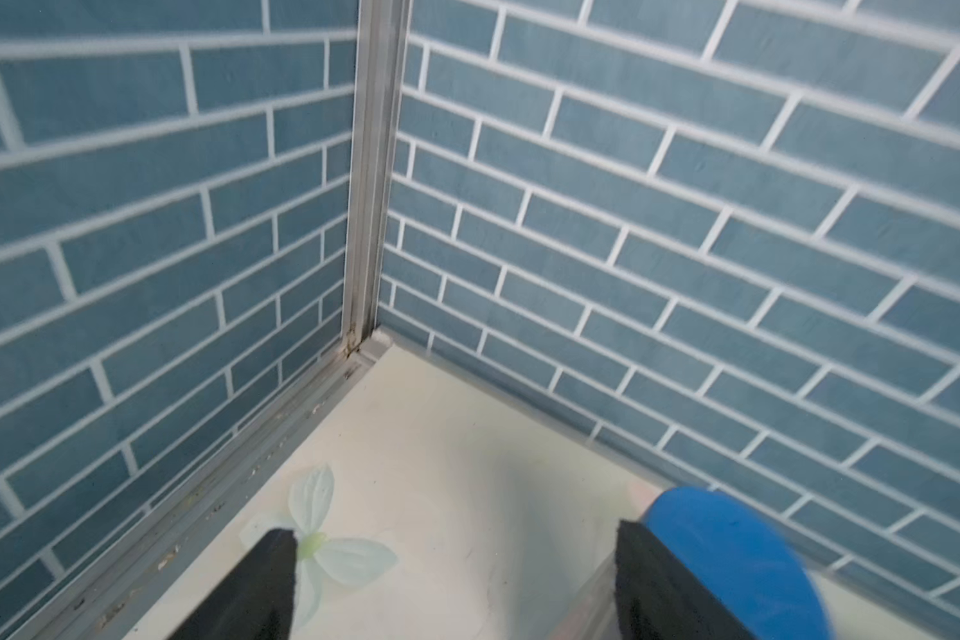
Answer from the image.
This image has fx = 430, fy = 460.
Q: Estimate the gripper-frame move that brings the fingertips to the blue lid. [cm] A rough figure will do. Use a full sentence.
A: Measured from the fingertips in the gripper frame, the blue lid lies 11 centimeters to the right, 8 centimeters down and 5 centimeters forward.
